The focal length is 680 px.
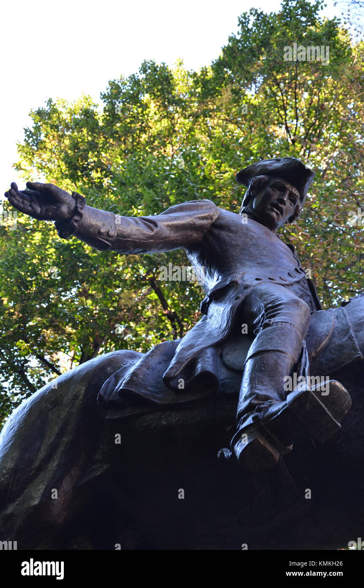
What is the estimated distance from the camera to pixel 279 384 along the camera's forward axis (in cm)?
254

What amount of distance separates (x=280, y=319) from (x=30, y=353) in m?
10.6

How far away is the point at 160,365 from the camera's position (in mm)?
3092

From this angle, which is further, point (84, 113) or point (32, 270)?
point (84, 113)

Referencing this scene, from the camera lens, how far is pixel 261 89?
1462 centimetres

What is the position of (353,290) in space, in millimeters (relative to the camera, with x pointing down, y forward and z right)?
(-62, 11703, 2952)

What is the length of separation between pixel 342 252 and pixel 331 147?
2.73 metres

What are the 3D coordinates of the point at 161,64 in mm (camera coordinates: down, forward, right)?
(-5939, 17578, -536)

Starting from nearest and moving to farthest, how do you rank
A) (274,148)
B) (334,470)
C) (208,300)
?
1. (334,470)
2. (208,300)
3. (274,148)

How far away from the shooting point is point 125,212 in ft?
41.8

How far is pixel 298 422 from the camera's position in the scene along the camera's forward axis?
7.30ft

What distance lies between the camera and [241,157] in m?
12.6

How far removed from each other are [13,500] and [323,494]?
1337 mm

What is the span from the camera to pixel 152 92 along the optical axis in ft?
56.5

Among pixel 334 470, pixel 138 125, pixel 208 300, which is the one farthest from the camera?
pixel 138 125

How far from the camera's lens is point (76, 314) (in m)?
12.9

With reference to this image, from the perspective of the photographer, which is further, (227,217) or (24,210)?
(227,217)

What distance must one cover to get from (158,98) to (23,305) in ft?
23.1

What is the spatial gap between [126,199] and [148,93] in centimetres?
548

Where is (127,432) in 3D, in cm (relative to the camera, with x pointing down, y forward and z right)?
(61, 297, -24)

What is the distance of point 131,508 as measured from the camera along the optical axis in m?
3.07

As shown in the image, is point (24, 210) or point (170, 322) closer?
point (24, 210)

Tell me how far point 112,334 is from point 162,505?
1003cm
